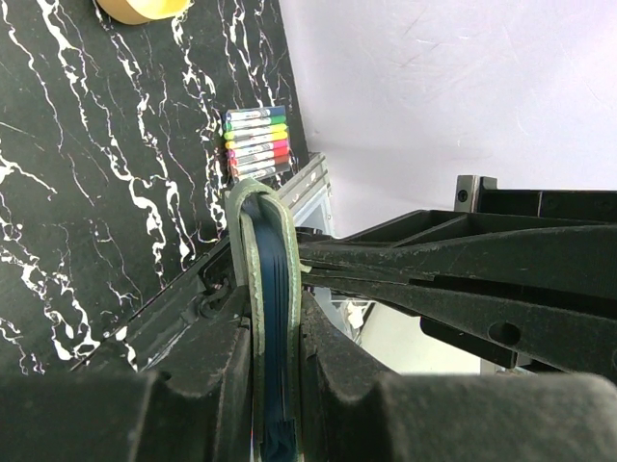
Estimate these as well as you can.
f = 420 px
true distance the point at (109, 98) to the point at (235, 361) ... 40.8 centimeters
measured depth of the point at (379, 397) ... 3.2 centimeters
the point at (109, 98) depth (from camera) ... 40.3 centimeters
the point at (502, 290) observed depth ... 14.7 centimeters
measured distance the point at (106, 259) to the point at (379, 397) ... 43.5 centimeters
Distance (the point at (282, 273), the point at (252, 292)) ... 0.9 centimeters
